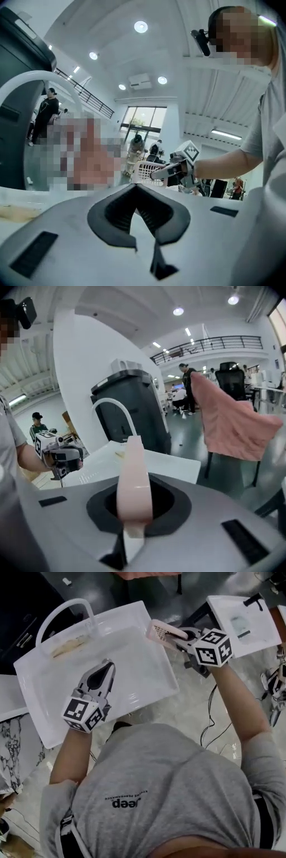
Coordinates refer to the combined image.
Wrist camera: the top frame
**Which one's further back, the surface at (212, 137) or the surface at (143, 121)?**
The surface at (143, 121)

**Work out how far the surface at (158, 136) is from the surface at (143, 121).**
6.4 ft

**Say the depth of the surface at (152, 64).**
11.9 ft

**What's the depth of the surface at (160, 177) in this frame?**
0.9 ft

